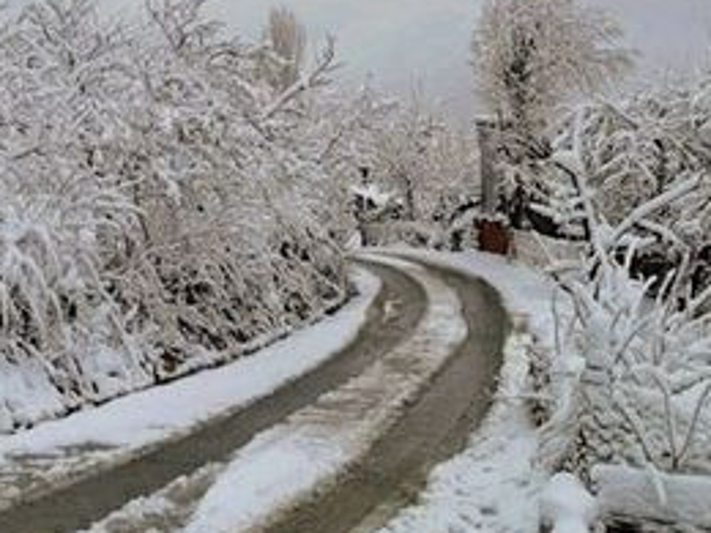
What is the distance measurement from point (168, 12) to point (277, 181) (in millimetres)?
4220

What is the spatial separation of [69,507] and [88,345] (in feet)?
20.1

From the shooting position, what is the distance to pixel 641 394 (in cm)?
902

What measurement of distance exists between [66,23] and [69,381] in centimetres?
702

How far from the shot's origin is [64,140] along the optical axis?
43.5 ft

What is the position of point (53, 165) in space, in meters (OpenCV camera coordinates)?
(-4.16, -1.36, 13.04)

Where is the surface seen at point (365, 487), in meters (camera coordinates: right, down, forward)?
(0.02, 1.88, 9.06)

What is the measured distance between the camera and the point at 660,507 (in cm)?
811

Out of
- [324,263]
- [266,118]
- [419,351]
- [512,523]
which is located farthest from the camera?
[324,263]

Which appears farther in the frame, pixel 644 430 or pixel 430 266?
pixel 430 266

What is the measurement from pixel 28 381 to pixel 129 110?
5605 mm

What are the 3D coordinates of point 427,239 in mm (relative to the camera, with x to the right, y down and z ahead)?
(3324, -1483, 50379)

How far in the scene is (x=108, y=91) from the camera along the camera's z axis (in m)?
15.7

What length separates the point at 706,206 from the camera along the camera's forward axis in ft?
61.4

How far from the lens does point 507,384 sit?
14552 mm

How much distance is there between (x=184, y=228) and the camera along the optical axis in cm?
1701

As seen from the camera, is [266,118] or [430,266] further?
[430,266]

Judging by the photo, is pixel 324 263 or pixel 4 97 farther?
pixel 324 263

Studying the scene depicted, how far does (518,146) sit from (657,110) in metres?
15.2

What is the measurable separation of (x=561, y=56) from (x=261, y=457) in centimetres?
3082

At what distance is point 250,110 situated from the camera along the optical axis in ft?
63.7

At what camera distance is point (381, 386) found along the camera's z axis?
13768 millimetres

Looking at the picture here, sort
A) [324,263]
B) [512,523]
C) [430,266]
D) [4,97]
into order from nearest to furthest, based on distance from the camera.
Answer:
1. [512,523]
2. [4,97]
3. [324,263]
4. [430,266]
